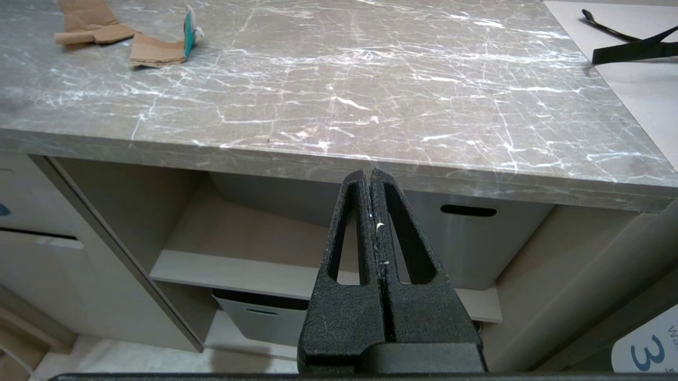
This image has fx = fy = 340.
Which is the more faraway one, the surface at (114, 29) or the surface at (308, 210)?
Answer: The surface at (308, 210).
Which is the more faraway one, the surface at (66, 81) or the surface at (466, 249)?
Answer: The surface at (466, 249).
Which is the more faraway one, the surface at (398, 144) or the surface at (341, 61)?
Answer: The surface at (341, 61).
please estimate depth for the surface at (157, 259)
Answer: About 29.5 inches.
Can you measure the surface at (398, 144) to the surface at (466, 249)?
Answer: About 12.8 inches.
